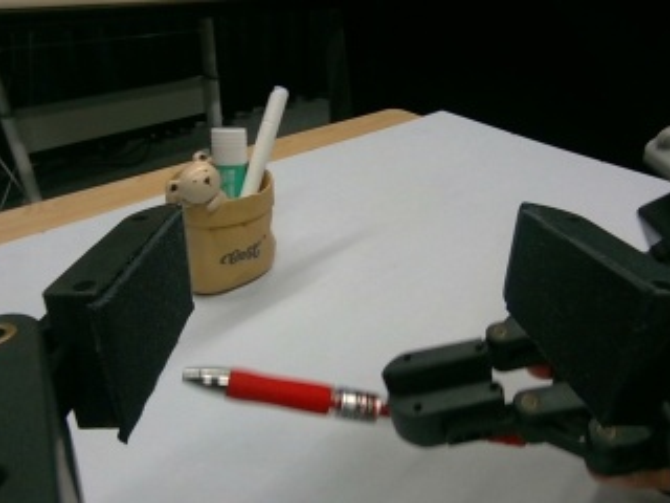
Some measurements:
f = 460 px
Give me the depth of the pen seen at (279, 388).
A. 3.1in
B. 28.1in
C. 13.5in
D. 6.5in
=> D
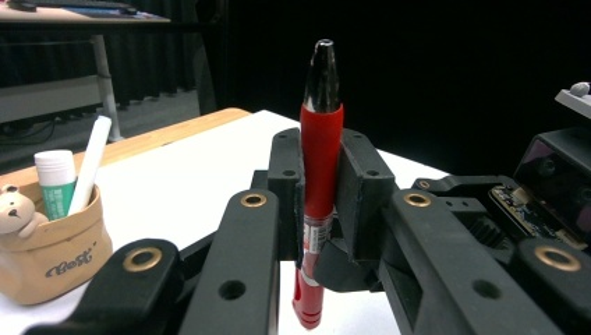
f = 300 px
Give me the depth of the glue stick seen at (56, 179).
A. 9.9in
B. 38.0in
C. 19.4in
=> A
